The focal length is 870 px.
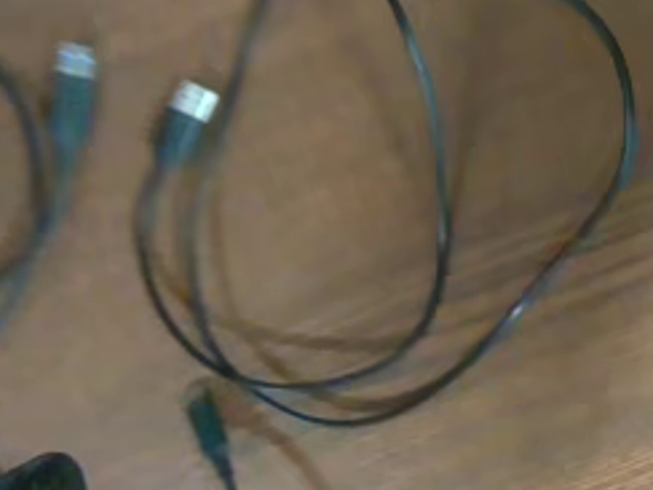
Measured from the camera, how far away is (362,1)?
1.155 feet

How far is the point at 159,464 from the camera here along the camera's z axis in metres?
0.39

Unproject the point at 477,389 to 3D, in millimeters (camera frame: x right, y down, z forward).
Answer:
(61, 58, 346)

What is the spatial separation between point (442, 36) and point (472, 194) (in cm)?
6.4

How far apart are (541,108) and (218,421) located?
0.601 feet

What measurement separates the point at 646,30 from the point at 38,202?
10.24 inches

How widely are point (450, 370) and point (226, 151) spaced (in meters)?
0.13

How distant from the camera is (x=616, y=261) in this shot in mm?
327

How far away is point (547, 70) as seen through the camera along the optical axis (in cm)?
33.2

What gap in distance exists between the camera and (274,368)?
0.37 m

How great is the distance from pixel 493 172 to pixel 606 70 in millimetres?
60

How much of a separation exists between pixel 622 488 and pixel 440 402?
80 millimetres

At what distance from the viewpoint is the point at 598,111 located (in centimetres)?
32.6

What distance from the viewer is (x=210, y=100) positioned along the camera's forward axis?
370mm

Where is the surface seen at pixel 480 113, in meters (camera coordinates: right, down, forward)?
(0.061, -0.052, 0.340)

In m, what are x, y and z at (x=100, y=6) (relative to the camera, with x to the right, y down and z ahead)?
(-0.091, -0.099, 0.384)

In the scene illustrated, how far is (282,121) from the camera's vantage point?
14.33 inches

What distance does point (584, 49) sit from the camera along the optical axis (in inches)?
12.86
